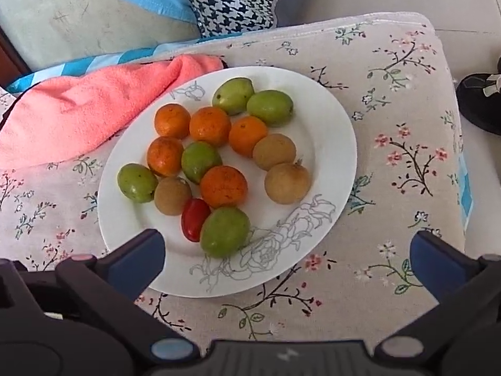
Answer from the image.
Is the orange at column 223, row 186 too wide to fit between gripper fingers that open to 10 mm?
yes
To get to the orange at column 223, row 186, must the pink towel at column 65, row 117 move right or left in the picture?
right
The pink towel at column 65, row 117 remains still. In the picture, must the orange at column 223, row 186 travel down or up to get to it?
up
Seen from the camera, does the white plate at column 284, row 233 appear closer or farther than the pink towel at column 65, row 117?
closer
Horizontal direction for moving the white plate at column 284, row 233 to the pink towel at column 65, row 117? (left/right)
left
